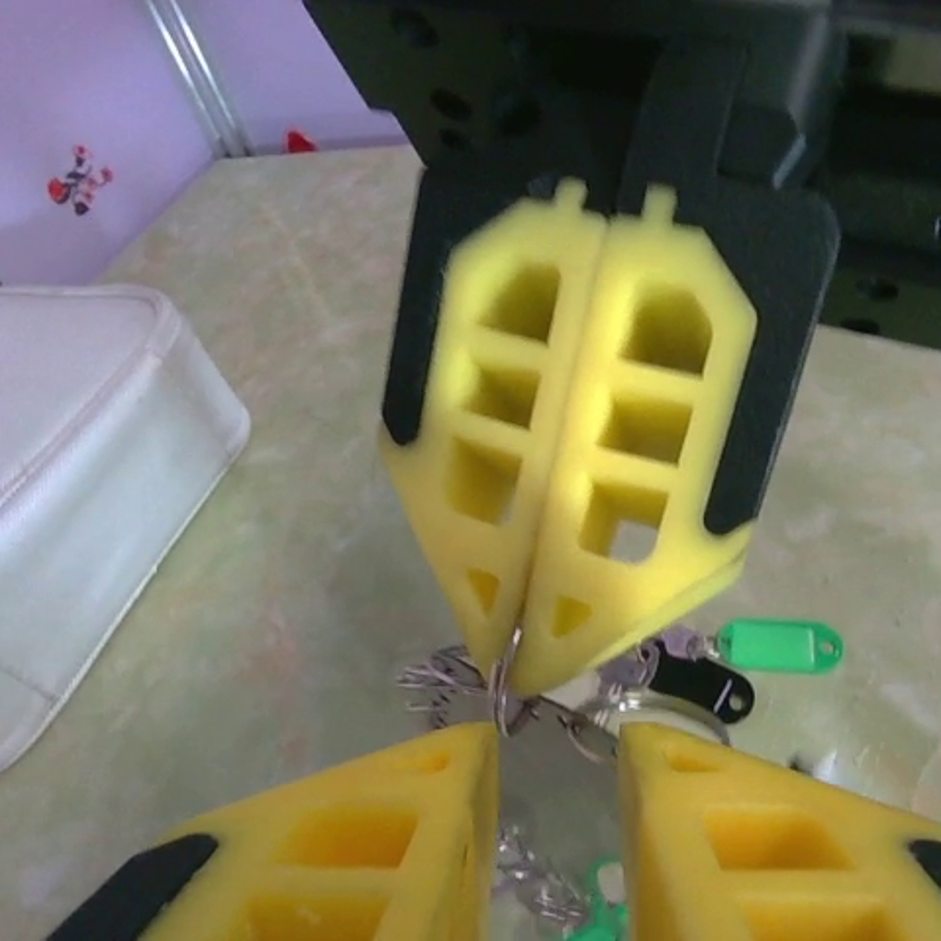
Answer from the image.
Q: Dragging the white case seen at (83, 426) to the right in the image: toward the centre or away from the centre?
A: toward the centre
Q: For the slowest grab of the dark-tagged key seen at (700, 681), should the gripper parked at the left or right edge of the picture be used?
A: left
Q: To bring the dark-tagged key seen at (700, 681) to the middle of the view, should the viewport pan right or left?
A: right
Q: Pushing the green-tagged key seen at (757, 645) from its left side in the image, would it travel toward the middle or the edge of the photo?
A: the edge
Q: If you kept only the pixel columns with index above width / 2, would the green-tagged key seen at (757, 645) still be visible?
A: yes
